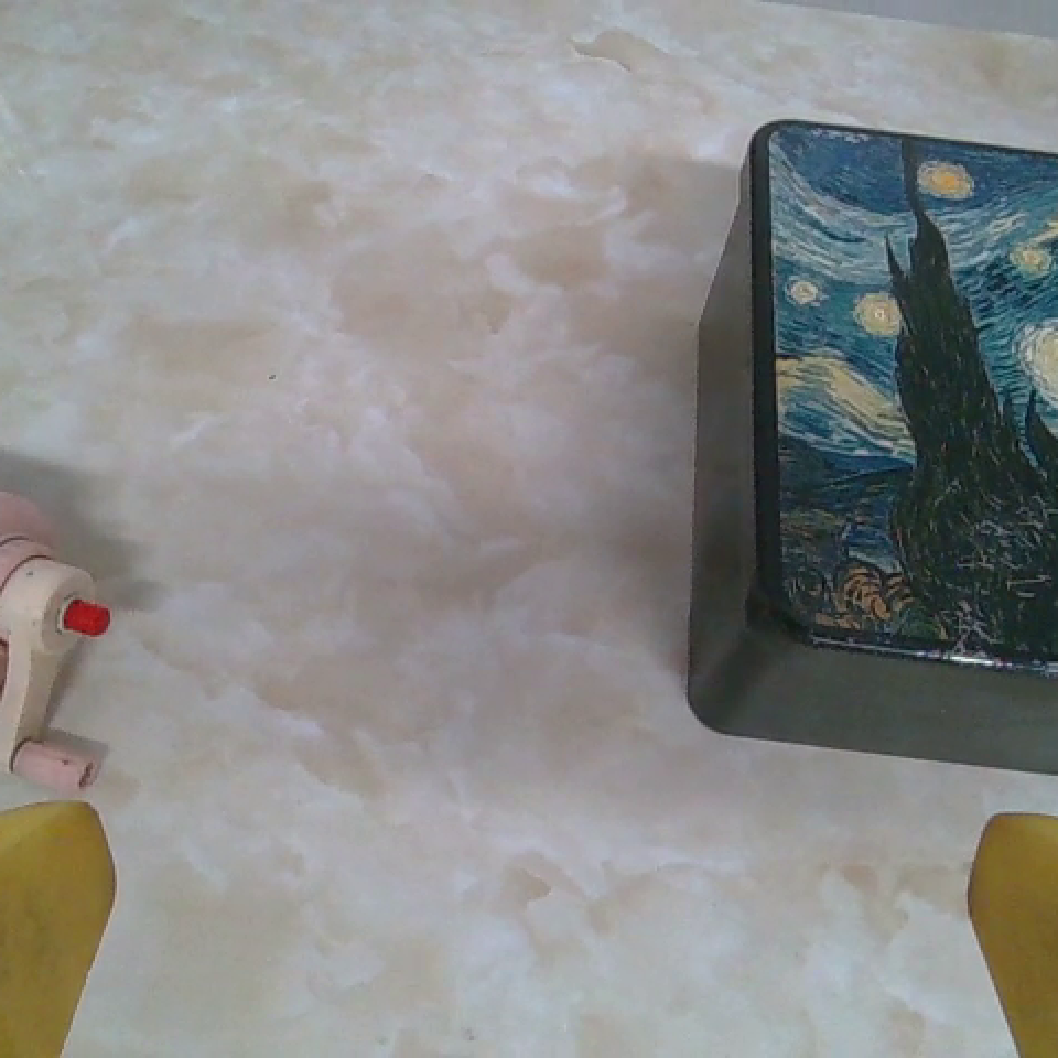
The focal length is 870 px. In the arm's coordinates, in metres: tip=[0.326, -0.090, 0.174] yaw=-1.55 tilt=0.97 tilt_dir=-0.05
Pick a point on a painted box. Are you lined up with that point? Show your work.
Painted box: pixel (977, 395)
Going straight down, the gripper lands at: (481, 952)
Gap right in the image ≈ 0.122 m
Gap up in the image ≈ 0.126 m
Image right, in the arm's axes = (cos(yaw), sin(yaw)) = (cos(-1.55), sin(-1.55)) = (0.021, -1.000)
Image up, in the arm's axes = (-sin(yaw), cos(yaw)) = (1.000, 0.021)
Move = gap right · image right + gap up · image up = 0.122 · (0.021, -1.000) + 0.126 · (1.000, 0.021) = (0.129, -0.119) m
Goal = tip + move = (0.326, -0.090) + (0.129, -0.119) = (0.455, -0.209) m
Distance to move = √(0.129² + (-0.119)²) = 0.176 m
Lined up (within 0.02 m)? 0.176 ≥ 0.02, so no
